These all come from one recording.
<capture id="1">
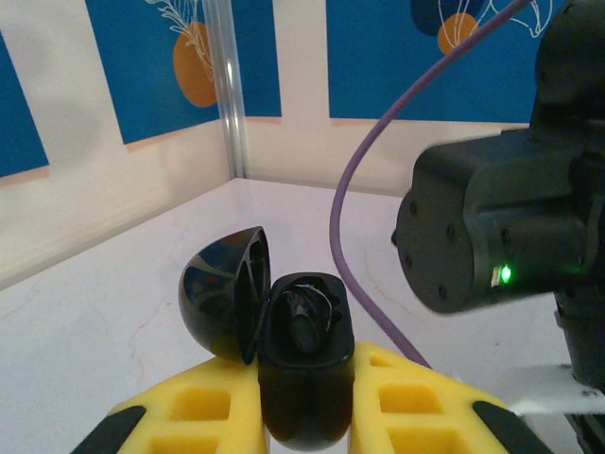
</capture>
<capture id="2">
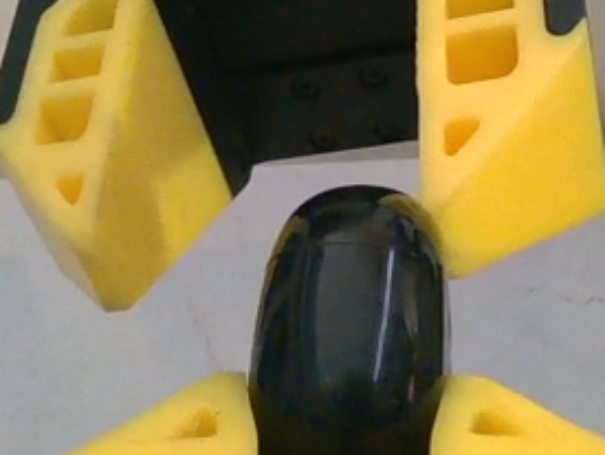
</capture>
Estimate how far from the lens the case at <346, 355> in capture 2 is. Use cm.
8 centimeters.
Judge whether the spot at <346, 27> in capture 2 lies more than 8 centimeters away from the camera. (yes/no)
Yes.
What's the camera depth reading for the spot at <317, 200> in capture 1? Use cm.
68 centimeters.
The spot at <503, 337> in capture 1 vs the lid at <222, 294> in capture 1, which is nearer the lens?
The lid at <222, 294> in capture 1.
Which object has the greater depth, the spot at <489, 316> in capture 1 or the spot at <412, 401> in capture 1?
The spot at <489, 316> in capture 1.
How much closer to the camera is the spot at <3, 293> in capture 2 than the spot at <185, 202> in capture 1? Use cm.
13 centimeters.
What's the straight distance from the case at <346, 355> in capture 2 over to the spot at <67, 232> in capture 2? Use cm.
6 centimeters.
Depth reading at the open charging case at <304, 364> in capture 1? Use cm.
7 centimeters.
